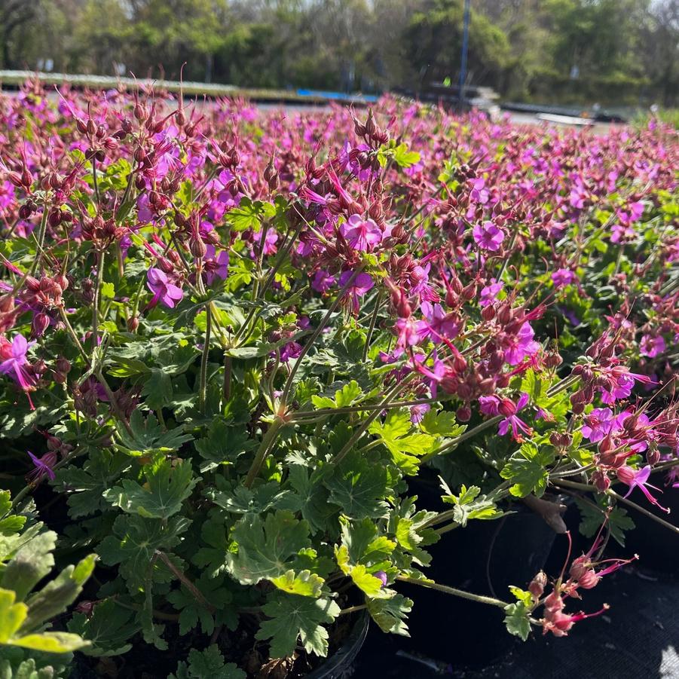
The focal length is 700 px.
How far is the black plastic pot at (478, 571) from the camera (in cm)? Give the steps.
Edges: (432, 476), (432, 659)
Real size ≈ 16.9 cm
Apparent size = 659 − 476 = 183 px
Depth = focal length × real size ÷ apparent size = 700 × 16.9 ÷ 183 = 64.6 cm
